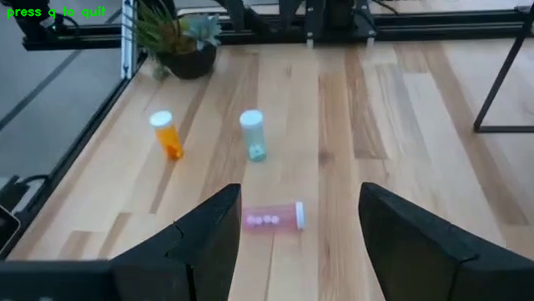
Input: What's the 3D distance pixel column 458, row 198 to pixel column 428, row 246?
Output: about 32.3 cm
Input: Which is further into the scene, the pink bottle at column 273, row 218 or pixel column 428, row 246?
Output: the pink bottle at column 273, row 218
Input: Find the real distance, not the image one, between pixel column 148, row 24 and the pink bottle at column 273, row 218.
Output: about 34.1 cm
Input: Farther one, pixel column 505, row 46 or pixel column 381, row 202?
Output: pixel column 505, row 46
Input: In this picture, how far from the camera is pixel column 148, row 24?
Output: about 47.1 cm
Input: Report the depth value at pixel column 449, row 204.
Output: about 33.4 cm
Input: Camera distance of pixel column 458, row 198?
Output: about 33.9 cm
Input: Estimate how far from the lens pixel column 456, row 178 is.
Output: about 35.5 cm
